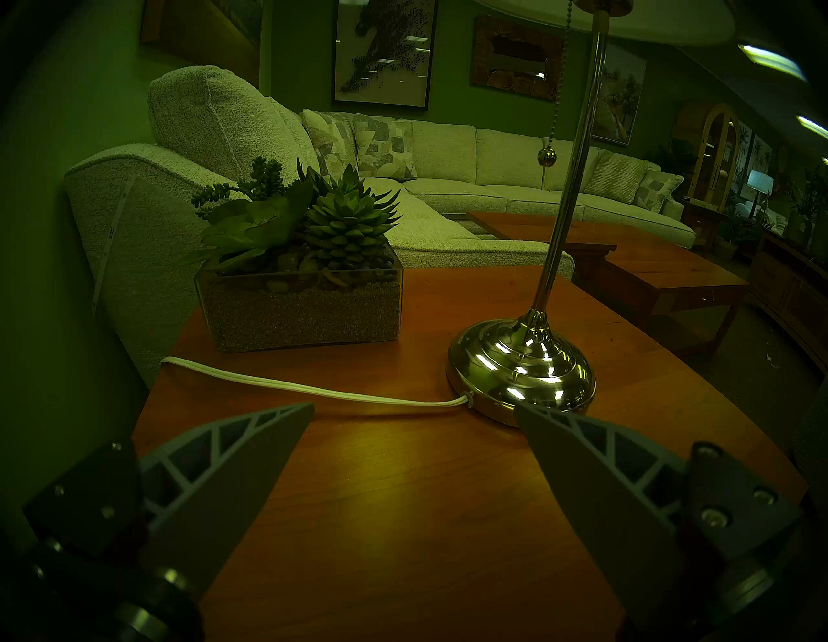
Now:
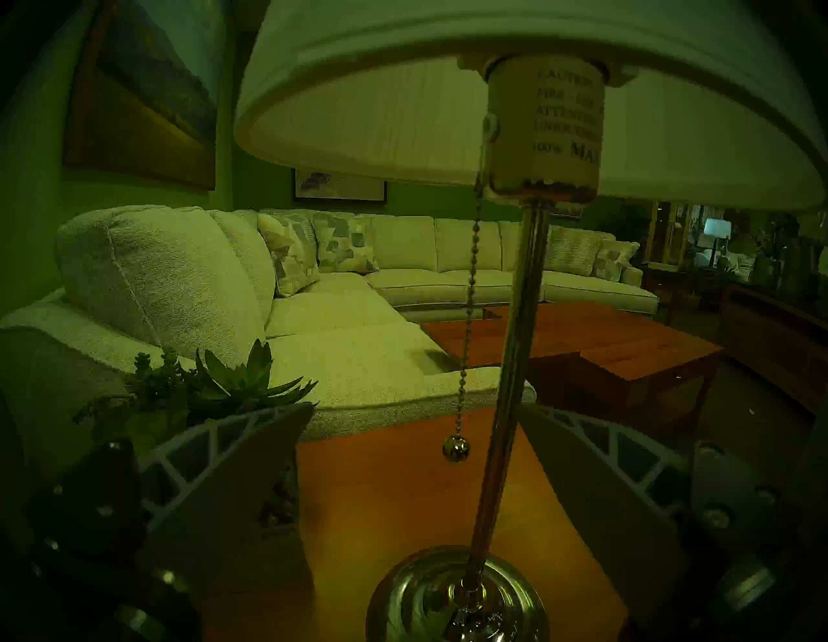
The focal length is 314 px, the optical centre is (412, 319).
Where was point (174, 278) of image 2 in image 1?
[258, 130]
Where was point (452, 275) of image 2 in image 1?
[491, 188]
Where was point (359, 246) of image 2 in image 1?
[398, 151]
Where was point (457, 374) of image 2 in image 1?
[504, 242]
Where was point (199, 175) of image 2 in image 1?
[246, 71]
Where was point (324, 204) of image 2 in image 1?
[364, 108]
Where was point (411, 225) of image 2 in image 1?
[453, 133]
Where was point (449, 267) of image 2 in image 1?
[488, 181]
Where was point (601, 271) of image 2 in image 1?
[643, 200]
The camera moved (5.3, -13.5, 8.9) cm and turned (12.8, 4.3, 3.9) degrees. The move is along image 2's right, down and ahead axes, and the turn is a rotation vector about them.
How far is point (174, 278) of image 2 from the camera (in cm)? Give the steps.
Match in image 1: (258, 130)
Lens distortion: too large to triangulate
Depth by eye ≈ 48.2 cm
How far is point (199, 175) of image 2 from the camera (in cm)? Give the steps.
Match in image 1: (246, 71)
Lens distortion: too large to triangulate
Depth by eye ≈ 139.5 cm
